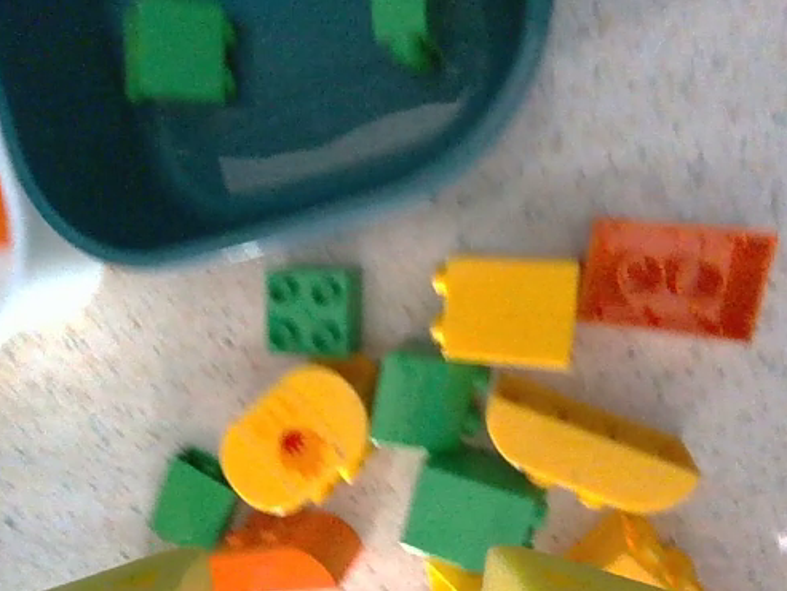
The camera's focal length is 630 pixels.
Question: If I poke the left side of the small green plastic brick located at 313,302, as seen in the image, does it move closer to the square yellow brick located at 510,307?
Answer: yes

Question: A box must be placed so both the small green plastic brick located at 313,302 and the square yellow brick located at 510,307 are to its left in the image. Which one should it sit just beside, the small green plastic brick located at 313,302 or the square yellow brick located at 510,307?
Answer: the square yellow brick

